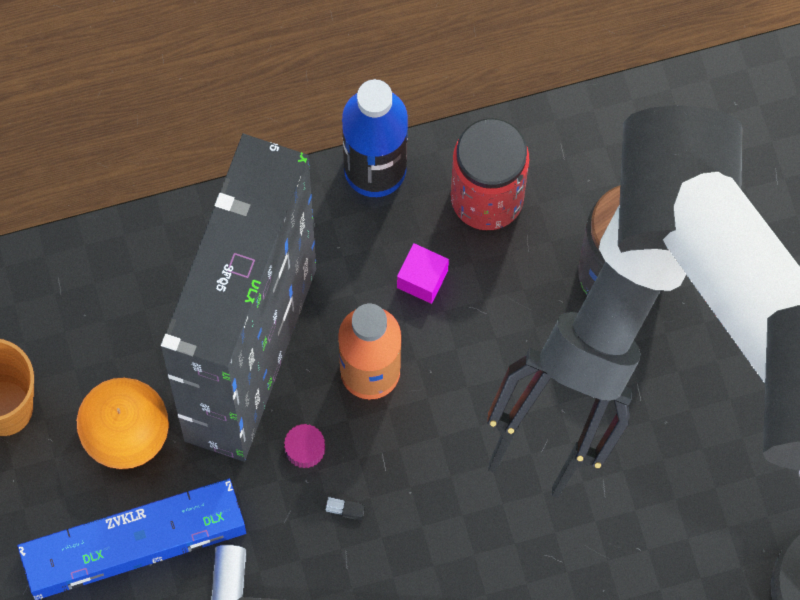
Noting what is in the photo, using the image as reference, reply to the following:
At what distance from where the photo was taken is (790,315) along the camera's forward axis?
6.852ft

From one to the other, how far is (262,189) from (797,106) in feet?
1.98

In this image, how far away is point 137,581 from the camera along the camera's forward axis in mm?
2715

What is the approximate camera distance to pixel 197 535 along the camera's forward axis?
2690mm

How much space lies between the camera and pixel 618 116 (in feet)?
9.34

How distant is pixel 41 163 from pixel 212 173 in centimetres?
19.7

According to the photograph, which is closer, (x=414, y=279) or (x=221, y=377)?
(x=221, y=377)

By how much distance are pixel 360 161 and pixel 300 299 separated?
0.14m

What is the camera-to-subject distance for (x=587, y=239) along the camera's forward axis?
2683 millimetres

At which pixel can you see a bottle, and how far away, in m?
[369, 352], 2.647 m

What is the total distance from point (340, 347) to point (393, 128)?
0.648ft

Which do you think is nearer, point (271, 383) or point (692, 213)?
point (692, 213)

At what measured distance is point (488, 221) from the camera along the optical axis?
2.78m

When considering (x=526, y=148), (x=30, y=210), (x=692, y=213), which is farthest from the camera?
(x=30, y=210)

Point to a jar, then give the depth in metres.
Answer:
[489,174], 2.694 metres

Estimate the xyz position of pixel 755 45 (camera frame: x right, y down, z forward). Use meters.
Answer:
(0.331, -0.237, 2.867)

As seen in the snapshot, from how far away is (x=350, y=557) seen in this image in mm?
2723

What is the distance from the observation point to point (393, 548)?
8.941ft

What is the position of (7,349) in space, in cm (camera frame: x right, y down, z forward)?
(-34.3, 4.3, 269.1)
